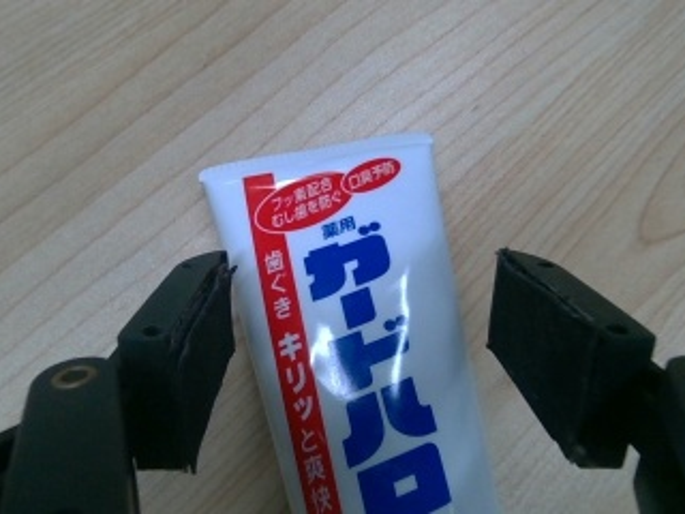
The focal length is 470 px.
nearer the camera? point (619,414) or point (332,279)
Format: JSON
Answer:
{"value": "point (619,414)"}
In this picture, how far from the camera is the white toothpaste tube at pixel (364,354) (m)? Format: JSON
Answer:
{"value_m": 0.106}
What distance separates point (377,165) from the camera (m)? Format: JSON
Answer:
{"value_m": 0.119}
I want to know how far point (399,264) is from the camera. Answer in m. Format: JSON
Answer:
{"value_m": 0.111}
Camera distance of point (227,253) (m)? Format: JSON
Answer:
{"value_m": 0.114}
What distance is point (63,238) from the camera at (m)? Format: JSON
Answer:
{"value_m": 0.120}
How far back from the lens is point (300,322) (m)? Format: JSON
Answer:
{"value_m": 0.106}
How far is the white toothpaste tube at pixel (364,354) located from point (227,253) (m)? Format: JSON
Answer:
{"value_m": 0.041}
